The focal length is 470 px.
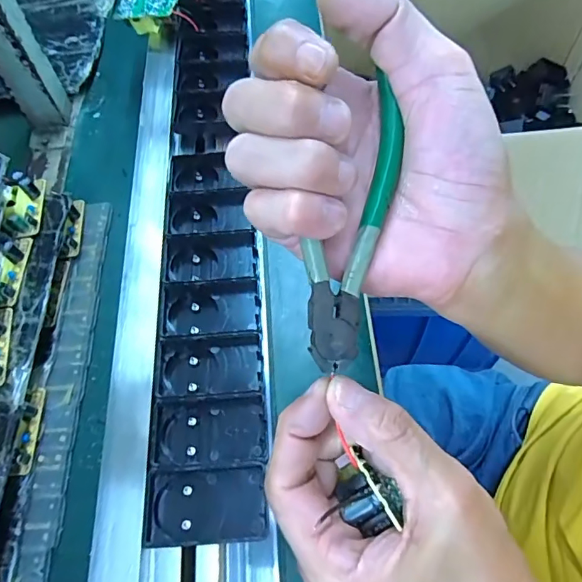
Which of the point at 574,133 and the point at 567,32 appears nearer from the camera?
the point at 574,133

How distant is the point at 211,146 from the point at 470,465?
0.39m

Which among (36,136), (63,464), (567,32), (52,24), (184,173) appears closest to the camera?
(63,464)

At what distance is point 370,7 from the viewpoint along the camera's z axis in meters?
0.18

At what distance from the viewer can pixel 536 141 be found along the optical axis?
0.54m

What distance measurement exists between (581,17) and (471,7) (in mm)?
194

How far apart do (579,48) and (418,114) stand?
89.2cm

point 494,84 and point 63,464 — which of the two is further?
point 494,84

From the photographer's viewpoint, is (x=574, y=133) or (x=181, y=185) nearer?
(x=181, y=185)

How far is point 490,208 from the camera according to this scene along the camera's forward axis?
192 millimetres

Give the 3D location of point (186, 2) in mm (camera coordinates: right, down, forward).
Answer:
(-111, -308, 504)

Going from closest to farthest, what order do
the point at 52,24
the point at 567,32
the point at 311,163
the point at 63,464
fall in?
the point at 311,163, the point at 63,464, the point at 52,24, the point at 567,32

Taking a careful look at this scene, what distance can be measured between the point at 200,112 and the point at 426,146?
0.32 metres

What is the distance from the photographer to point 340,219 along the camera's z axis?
18.6 cm

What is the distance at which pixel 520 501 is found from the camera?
39.6 centimetres

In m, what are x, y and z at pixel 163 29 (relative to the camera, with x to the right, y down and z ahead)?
(-0.135, -0.276, 0.499)

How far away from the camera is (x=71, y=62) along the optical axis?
571mm

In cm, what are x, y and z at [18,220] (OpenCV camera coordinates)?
(-23.1, -6.0, 40.0)

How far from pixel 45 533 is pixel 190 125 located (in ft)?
1.14

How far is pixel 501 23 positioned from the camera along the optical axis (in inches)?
32.75

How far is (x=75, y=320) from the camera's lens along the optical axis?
407mm

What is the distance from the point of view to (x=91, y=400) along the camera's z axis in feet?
1.28

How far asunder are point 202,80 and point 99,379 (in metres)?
0.30
